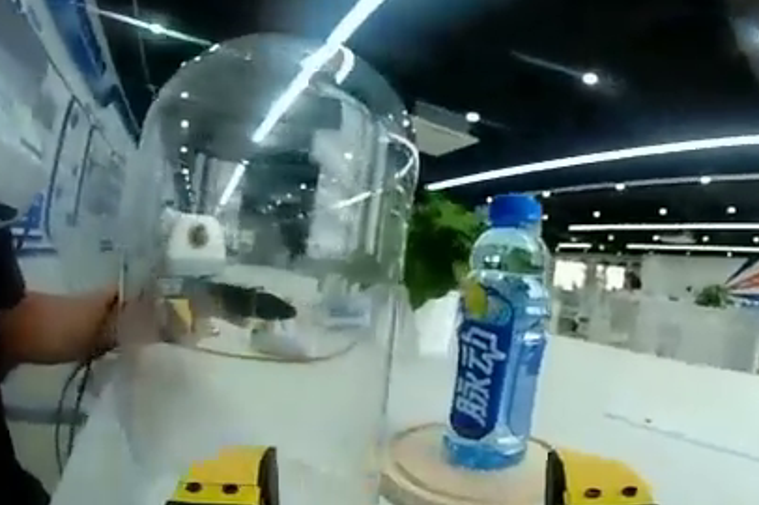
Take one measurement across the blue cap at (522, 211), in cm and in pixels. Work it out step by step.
Real span: about 4.0 cm
Endpoints: (488, 211), (541, 211)
Span in the image = 541 - 488 = 53 px
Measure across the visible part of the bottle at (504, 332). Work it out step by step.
Real span: about 6.3 cm
Endpoints: (459, 327), (545, 337)
Span in the image = sqrt((545 - 459)^2 + (337 - 327)^2) = 87 px
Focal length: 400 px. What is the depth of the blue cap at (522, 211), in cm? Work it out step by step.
Distance = focal length * real span / span in the image = 400 * 4.0 / 53 = 30.2 cm
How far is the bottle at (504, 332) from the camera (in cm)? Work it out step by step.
Distance = focal length * real span / span in the image = 400 * 6.3 / 87 = 29.0 cm
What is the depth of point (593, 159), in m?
4.04
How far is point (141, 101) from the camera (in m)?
3.81
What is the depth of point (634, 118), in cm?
330.7
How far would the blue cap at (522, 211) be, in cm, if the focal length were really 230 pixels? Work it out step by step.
Distance = focal length * real span / span in the image = 230 * 4.0 / 53 = 17.4 cm
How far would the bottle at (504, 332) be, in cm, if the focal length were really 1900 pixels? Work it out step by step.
Distance = focal length * real span / span in the image = 1900 * 6.3 / 87 = 137.6 cm
